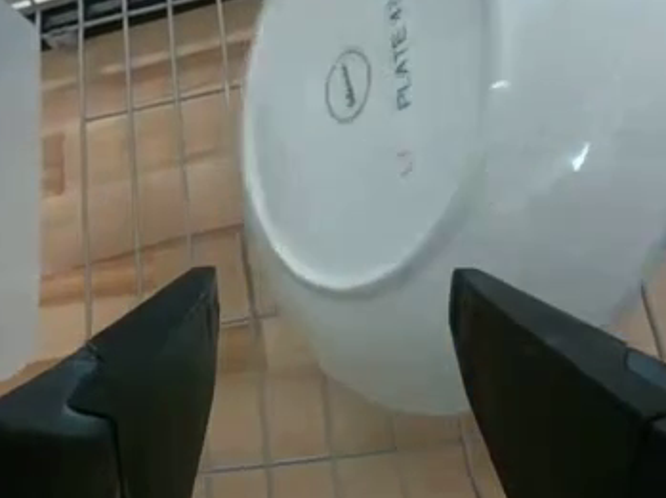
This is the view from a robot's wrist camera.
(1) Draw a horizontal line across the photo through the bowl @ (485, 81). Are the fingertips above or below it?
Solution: The fingertips appear below the bowl @ (485, 81) in the photo.
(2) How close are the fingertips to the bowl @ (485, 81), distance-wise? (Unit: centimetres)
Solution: The distance separating the bowl @ (485, 81) from the fingertips is 7 cm.
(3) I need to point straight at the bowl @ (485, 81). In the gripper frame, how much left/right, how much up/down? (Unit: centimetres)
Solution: Aligning the claw with the bowl @ (485, 81) in the gripper's own frame takes 4 cm to the right and 3 cm up.
